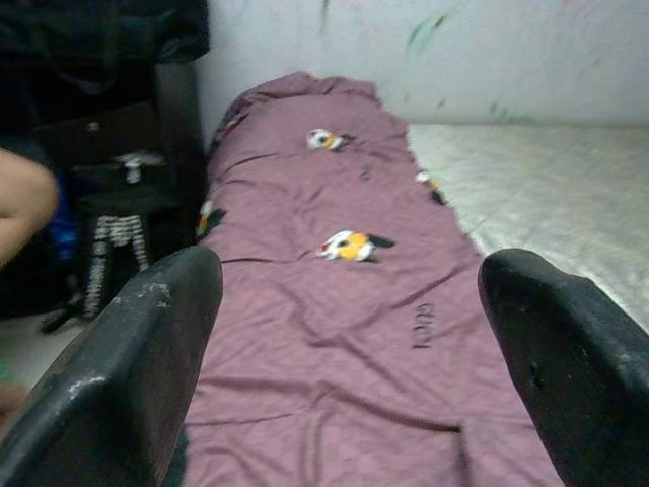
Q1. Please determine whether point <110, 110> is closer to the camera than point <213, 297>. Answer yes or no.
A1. No

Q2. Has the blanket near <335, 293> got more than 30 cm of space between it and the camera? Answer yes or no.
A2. Yes

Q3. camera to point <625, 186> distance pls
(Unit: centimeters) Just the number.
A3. 101.2

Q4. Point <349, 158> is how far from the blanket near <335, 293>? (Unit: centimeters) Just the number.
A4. 49.8

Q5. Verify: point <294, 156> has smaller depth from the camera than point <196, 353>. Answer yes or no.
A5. No

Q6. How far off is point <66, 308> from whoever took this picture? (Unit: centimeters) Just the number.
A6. 109.1

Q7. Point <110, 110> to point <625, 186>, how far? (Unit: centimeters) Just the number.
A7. 124.1

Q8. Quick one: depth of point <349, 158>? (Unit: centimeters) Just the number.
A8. 101.2

